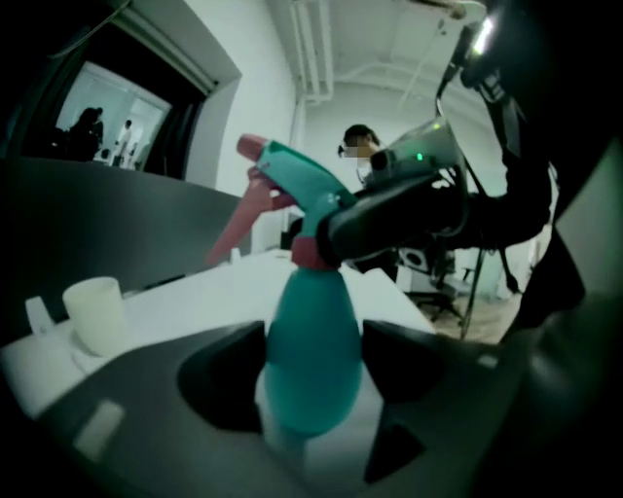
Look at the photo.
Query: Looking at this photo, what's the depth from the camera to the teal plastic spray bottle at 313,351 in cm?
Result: 6.4
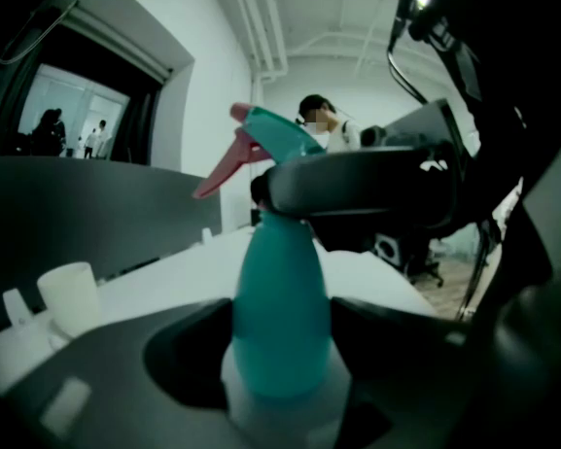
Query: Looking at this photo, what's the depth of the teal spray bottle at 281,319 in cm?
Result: 6.5
